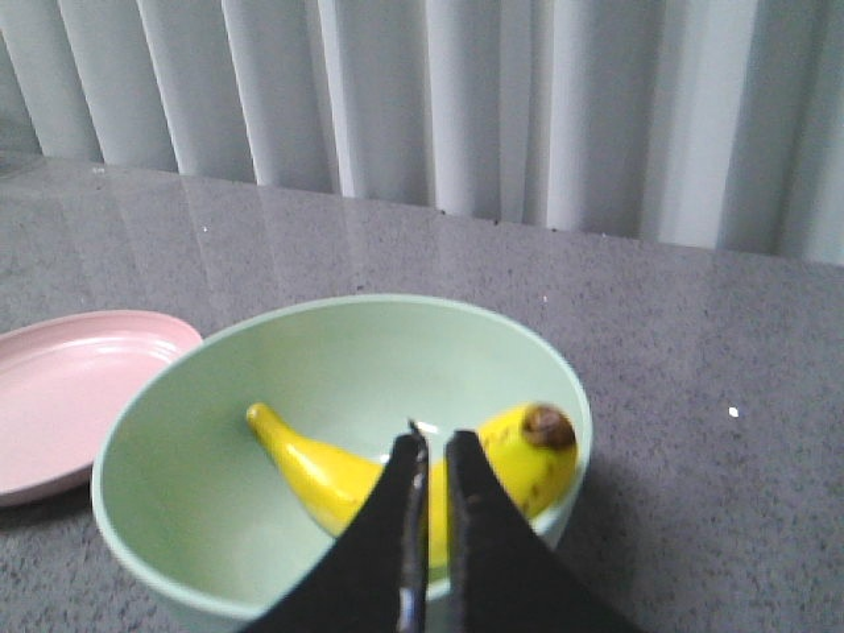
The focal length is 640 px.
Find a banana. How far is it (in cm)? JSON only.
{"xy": [529, 442], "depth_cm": 20.2}
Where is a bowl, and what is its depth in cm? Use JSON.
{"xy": [198, 513], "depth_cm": 29.6}
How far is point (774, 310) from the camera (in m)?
0.50
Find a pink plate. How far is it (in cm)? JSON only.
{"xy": [71, 369], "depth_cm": 47.3}
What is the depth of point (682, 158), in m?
0.59
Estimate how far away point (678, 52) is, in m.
0.55
